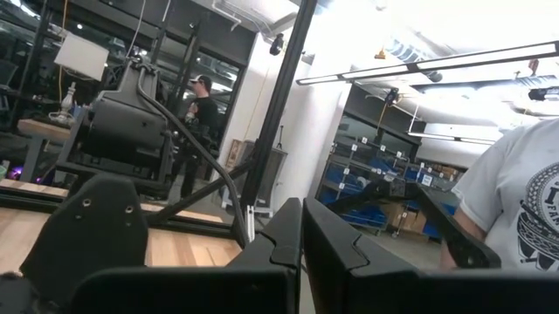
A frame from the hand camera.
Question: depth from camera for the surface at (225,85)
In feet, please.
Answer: 14.9 ft

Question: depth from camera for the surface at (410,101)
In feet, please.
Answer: 15.9 ft

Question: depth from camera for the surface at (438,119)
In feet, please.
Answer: 16.0 ft

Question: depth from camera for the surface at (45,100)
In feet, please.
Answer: 11.4 ft

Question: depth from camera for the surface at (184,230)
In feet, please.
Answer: 2.5 ft

